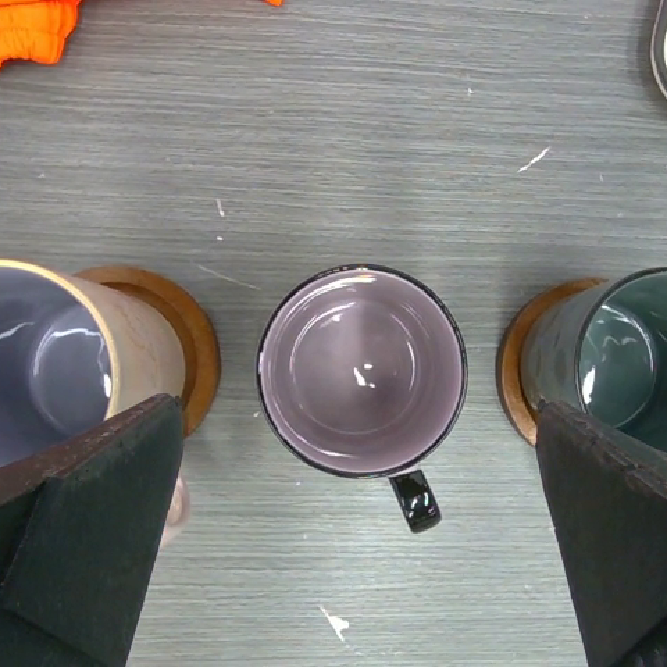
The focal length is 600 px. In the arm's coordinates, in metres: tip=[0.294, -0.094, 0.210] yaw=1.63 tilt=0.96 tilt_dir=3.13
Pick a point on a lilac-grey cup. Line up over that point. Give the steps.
Lilac-grey cup: pixel (361, 360)
Going straight down, the gripper lands at: (332, 398)
Offset right in the image ≈ 0.016 m
Offset up in the image ≈ 0.022 m
Image right, in the arm's axes = (cos(yaw), sin(yaw)) = (cos(1.63), sin(1.63)) = (-0.059, 0.998)
Image up, in the arm's axes = (-sin(yaw), cos(yaw)) = (-0.998, -0.059)
Move = offset right × image right + offset up × image up = 0.016 × (-0.059, 0.998) + 0.022 × (-0.998, -0.059) = (-0.023, 0.015) m
Target = tip + move = (0.294, -0.094) + (-0.023, 0.015) = (0.271, -0.079) m
Length of the move = √((-0.023)² + 0.015²) = 0.027 m
Lined up to begin with (within 0.02 m)? 0.027 ≥ 0.02, so no
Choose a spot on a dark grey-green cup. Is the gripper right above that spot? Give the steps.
Dark grey-green cup: pixel (644, 350)
Going straight down, the gripper lands at: (332, 398)
Offset right in the image ≈ 0.181 m
Offset up in the image ≈ 0.027 m
Image right, in the arm's axes = (cos(yaw), sin(yaw)) = (cos(1.63), sin(1.63)) = (-0.059, 0.998)
Image up, in the arm's axes = (-sin(yaw), cos(yaw)) = (-0.998, -0.059)
Move = offset right × image right + offset up × image up = 0.181 × (-0.059, 0.998) + 0.027 × (-0.998, -0.059) = (-0.038, 0.179) m
Target = tip + move = (0.294, -0.094) + (-0.038, 0.179) = (0.256, 0.085) m
Length of the move = √((-0.038)² + 0.179²) = 0.183 m
Lined up (within 0.02 m)? 0.183 ≥ 0.02, so no
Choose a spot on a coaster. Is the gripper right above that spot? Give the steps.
Coaster: pixel (202, 374)
Going straight down, the gripper lands at: (332, 398)
Offset right in the image ≈ -0.070 m
Offset up in the image ≈ 0.014 m
Image right, in the arm's axes = (cos(yaw), sin(yaw)) = (cos(1.63), sin(1.63)) = (-0.059, 0.998)
Image up, in the arm's axes = (-sin(yaw), cos(yaw)) = (-0.998, -0.059)
Move = offset right × image right + offset up × image up = -0.070 × (-0.059, 0.998) + 0.014 × (-0.998, -0.059) = (-0.010, -0.071) m
Target = tip + move = (0.294, -0.094) + (-0.010, -0.071) = (0.284, -0.165) m
Length of the move = √((-0.010)² + (-0.071)²) = 0.072 m
Lined up (within 0.02 m)? 0.072 ≥ 0.02, so no
